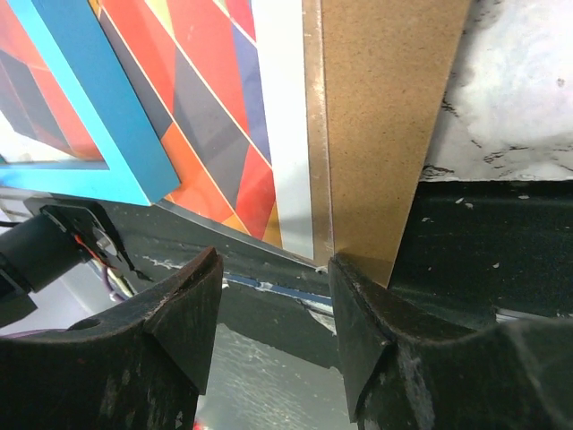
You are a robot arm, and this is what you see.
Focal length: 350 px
In the depth comparison of the point at (174,110) and the point at (299,50), the closer one is the point at (299,50).
Measured from the camera, the farther of the point at (17,228) and the point at (197,309) is the point at (17,228).
The depth of the point at (124,406) is 6.5 centimetres.
The range from the camera to the point at (339,408) is 24.3 centimetres.
From where the picture was taken, the point at (73,26) is about 13.8 centimetres away.
